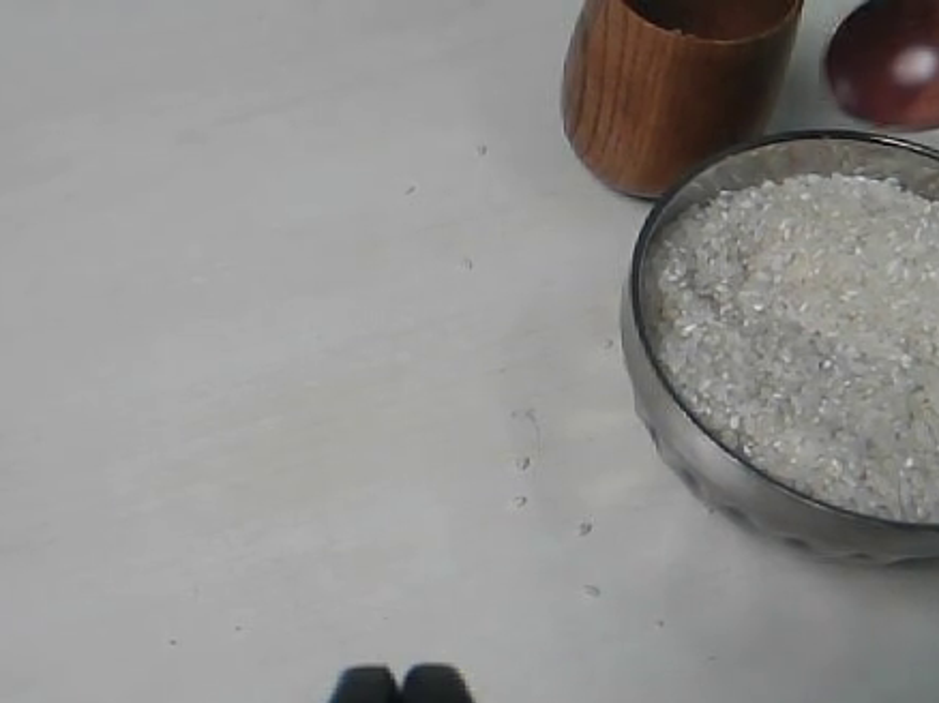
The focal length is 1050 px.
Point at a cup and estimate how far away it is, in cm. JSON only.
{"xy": [674, 80], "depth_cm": 34.9}
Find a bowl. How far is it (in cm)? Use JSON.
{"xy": [740, 491], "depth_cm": 28.7}
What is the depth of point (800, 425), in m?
0.293
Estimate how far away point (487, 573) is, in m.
0.332
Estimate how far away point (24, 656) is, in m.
0.315
